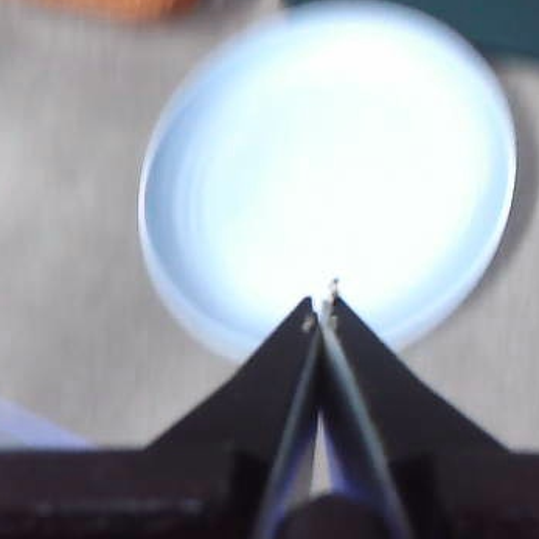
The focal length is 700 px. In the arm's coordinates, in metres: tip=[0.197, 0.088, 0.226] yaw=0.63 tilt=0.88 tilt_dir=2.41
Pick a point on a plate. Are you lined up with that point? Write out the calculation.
Plate: pixel (337, 146)
Where the gripper would land if it went straight down: (439, 468)
Offset right in the picture ≈ -0.044 m
Offset up in the picture ≈ 0.166 m
Picture right, in the arm's axes = (cos(yaw), sin(yaw)) = (cos(0.63), sin(0.63)) = (0.808, 0.589)
Picture up, in the arm's axes = (-sin(yaw), cos(yaw)) = (-0.589, 0.808)
Move = offset right * picture right + offset up * picture up = -0.044 * (0.808, 0.589) + 0.166 * (-0.589, 0.808) = (-0.133, 0.108) m
Target = tip + move = (0.197, 0.088) + (-0.133, 0.108) = (0.064, 0.196) m
Length of the move = sqrt((-0.133)^2 + 0.108^2) = 0.171 m
Lined up (within 0.02 m)? 0.171 >= 0.02, so no
